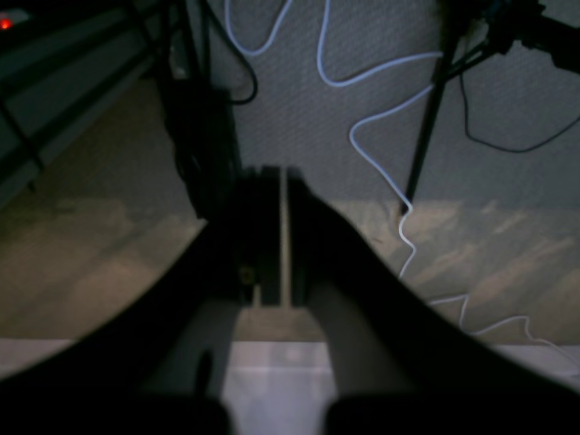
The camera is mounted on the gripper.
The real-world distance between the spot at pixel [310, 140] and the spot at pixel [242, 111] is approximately 14.7 centimeters.
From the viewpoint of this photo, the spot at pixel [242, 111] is 63.0 centimeters away.
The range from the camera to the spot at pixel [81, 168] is 69.6 centimeters.
